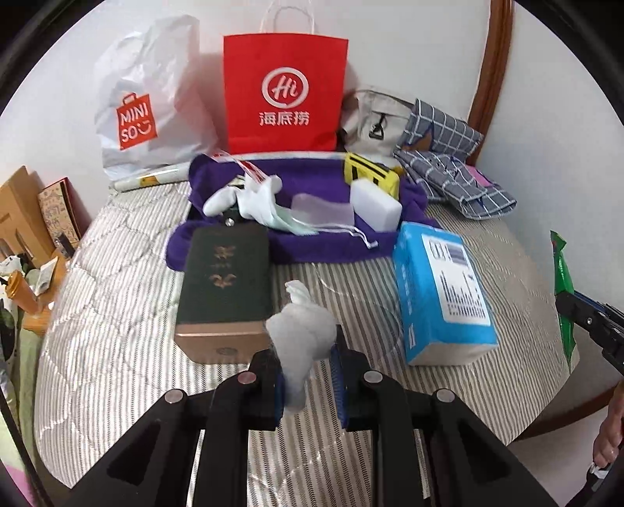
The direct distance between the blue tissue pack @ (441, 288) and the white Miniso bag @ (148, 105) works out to 0.50 m.
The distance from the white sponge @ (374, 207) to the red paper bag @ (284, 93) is 0.28 m.
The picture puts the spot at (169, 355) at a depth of 0.20 m.
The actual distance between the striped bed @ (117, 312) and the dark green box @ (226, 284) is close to 0.17 m.
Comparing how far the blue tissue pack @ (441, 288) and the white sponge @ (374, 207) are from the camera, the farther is the white sponge.
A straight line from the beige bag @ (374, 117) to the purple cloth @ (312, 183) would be 0.23 m long.
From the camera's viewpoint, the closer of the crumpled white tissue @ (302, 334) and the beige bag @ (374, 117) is the crumpled white tissue.
